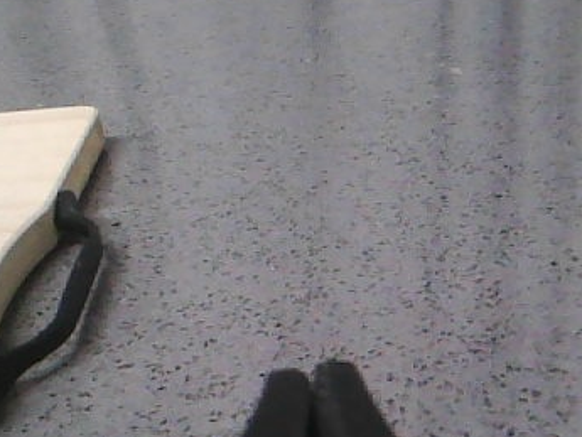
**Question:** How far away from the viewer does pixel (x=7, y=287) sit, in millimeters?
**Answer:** 276

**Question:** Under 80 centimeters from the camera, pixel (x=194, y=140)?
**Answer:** Yes.

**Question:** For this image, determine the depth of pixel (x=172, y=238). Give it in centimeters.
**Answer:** 31

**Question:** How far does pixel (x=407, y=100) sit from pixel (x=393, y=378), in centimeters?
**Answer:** 21

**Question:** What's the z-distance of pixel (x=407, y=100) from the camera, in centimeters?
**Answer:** 41

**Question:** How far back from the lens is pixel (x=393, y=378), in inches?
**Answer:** 9

